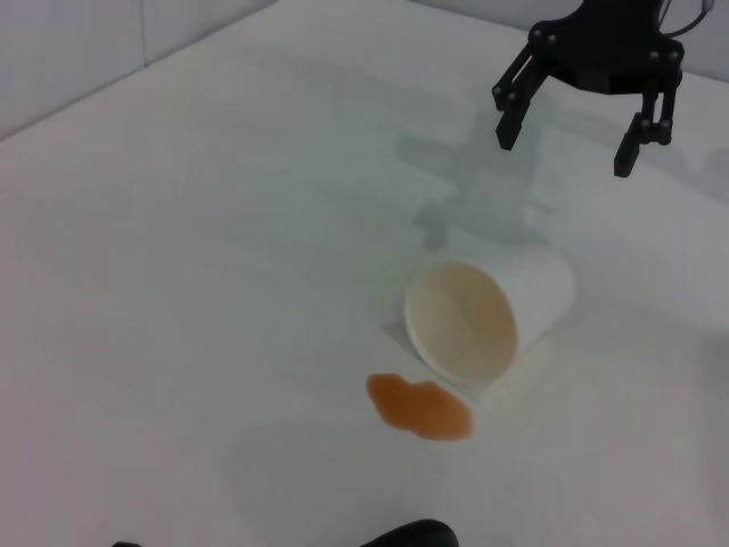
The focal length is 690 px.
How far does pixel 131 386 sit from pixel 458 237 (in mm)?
248

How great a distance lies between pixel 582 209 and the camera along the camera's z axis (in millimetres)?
550

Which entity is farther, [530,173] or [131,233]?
[530,173]

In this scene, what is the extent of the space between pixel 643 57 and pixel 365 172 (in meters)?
0.22

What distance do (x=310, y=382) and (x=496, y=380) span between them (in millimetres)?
102

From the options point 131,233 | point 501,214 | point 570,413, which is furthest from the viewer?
point 501,214

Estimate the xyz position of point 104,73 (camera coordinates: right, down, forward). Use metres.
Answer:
(-0.209, -0.169, 0.581)

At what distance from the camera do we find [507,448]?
352mm

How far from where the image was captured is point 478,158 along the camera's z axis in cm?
59.0

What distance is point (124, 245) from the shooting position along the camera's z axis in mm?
431

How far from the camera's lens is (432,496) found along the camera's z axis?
0.32 metres

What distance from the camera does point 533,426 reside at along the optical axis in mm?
365

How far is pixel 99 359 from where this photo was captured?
1.174 feet

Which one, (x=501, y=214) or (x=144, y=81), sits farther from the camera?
(x=144, y=81)

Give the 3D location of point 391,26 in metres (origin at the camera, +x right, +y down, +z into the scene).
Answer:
(0.040, -0.292, 0.815)

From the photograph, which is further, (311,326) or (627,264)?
(627,264)

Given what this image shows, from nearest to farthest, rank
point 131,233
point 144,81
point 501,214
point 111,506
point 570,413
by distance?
point 111,506
point 570,413
point 131,233
point 501,214
point 144,81

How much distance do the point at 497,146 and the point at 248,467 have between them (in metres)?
0.40

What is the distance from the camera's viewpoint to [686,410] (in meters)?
0.39

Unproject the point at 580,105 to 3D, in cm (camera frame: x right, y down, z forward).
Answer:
(22.7, -17.4, 71.1)

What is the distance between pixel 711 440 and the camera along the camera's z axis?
37.7 cm

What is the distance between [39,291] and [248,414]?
0.14 meters

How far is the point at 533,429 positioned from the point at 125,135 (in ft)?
1.21
